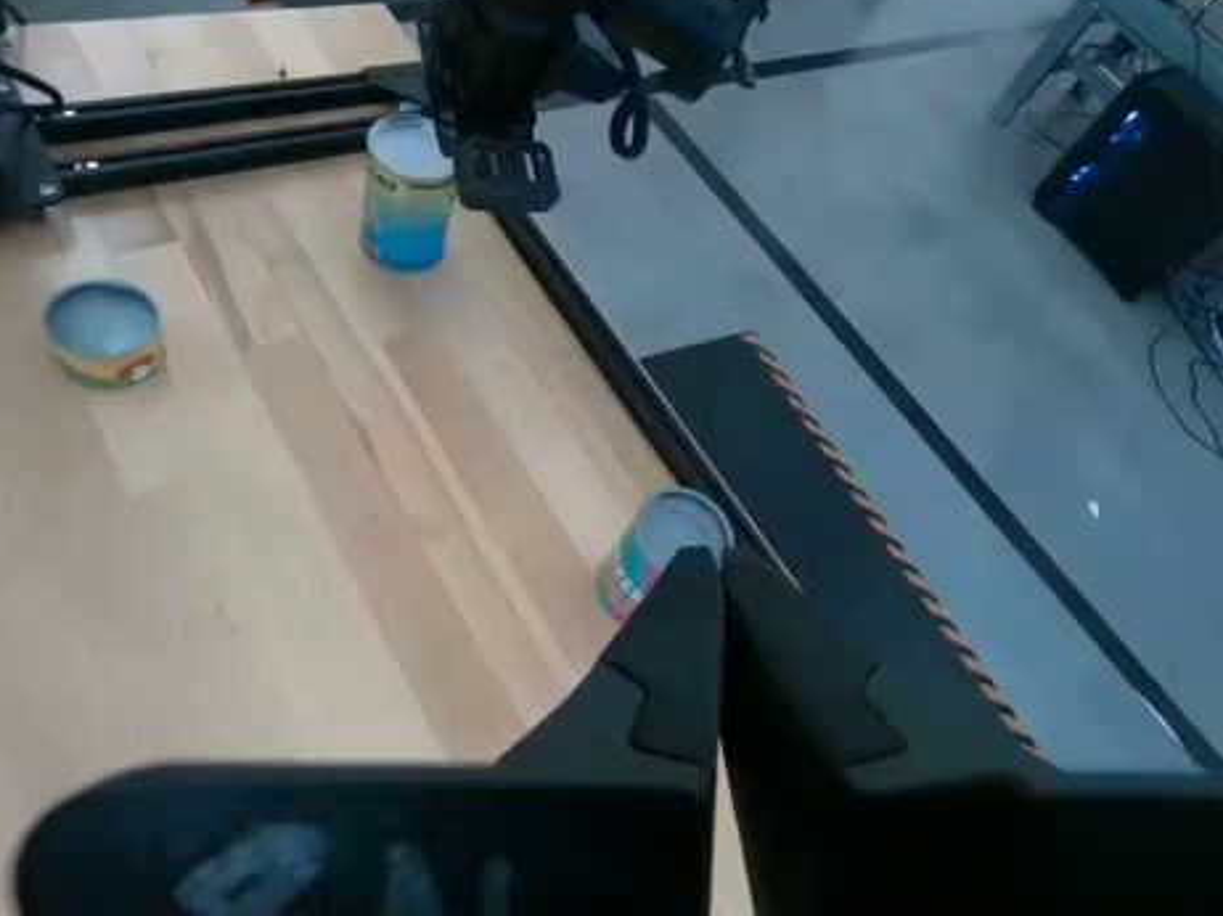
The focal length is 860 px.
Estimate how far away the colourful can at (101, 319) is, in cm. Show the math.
True size ≈ 7.1 cm
Edge pixels: (96, 281), (111, 388)
Size in the image = √((111 - 96)² + (388 - 281)²) = 108 px
Distance = focal length · true size / size in the image = 860 · 7.1 / 108 = 56.5 cm
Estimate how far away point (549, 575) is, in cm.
57.2
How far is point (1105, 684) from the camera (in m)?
1.815
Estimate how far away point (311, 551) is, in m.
0.530
